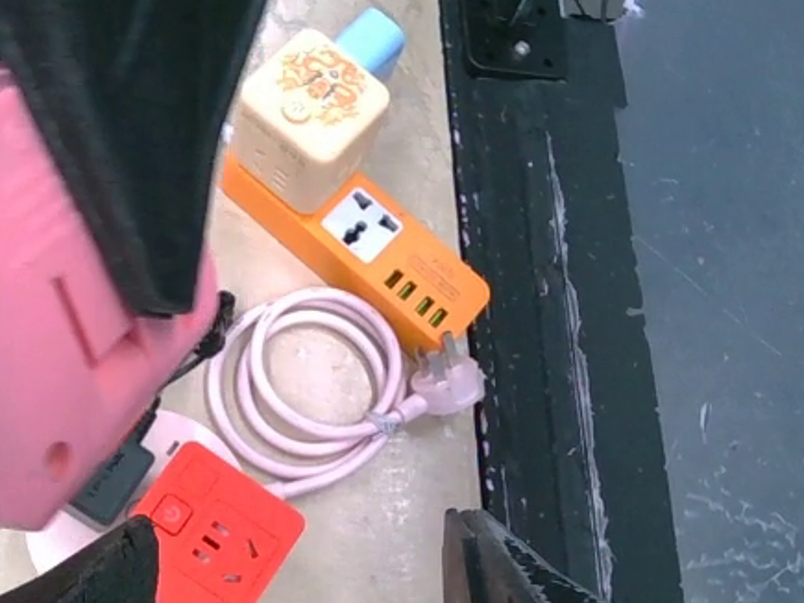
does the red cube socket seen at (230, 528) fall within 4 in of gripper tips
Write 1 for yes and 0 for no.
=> 0
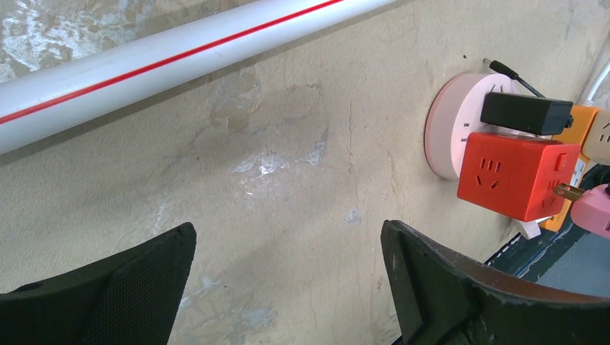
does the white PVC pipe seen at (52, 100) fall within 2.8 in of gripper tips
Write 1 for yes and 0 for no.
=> 0
